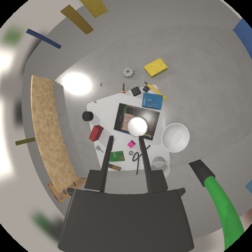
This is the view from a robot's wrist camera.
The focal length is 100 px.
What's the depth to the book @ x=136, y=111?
42.2cm.

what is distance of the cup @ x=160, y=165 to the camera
42.3cm.

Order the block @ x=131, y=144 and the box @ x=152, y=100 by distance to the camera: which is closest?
The box.

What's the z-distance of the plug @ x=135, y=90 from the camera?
40.2cm.

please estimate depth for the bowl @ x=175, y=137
39.5cm.

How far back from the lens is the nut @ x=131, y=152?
44.8cm.

